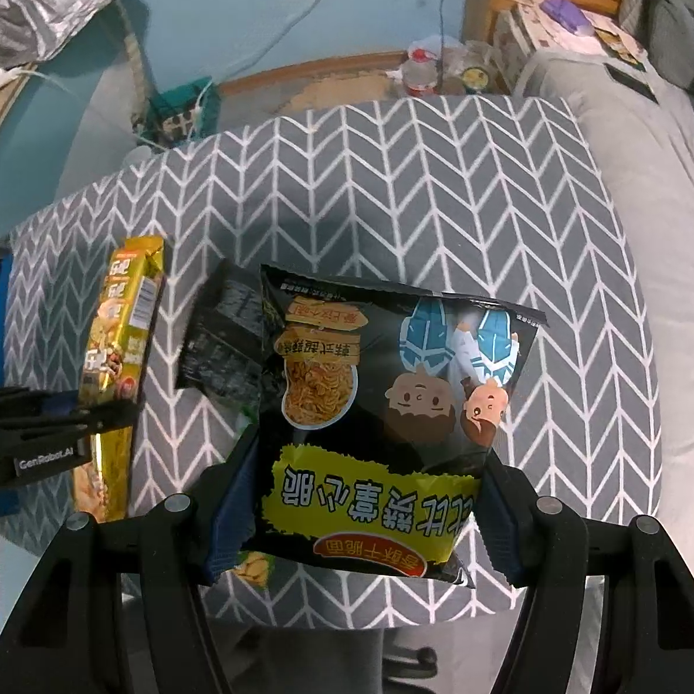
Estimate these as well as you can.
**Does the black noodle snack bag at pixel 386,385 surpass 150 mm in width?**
No

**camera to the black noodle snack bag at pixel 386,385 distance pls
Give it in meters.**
0.091 m

